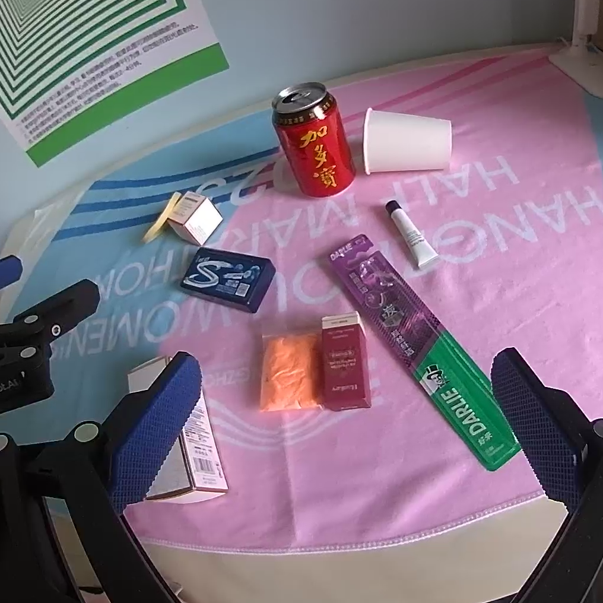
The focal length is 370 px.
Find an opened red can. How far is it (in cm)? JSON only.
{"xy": [314, 141], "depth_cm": 32.6}
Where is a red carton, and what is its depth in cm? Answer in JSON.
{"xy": [345, 363], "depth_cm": 24.9}
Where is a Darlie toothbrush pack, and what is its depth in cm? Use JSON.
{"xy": [417, 342], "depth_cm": 27.1}
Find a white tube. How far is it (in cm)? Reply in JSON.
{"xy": [412, 233], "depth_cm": 32.5}
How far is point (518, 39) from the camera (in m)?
0.542
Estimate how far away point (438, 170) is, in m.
0.380
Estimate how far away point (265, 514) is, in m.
0.216
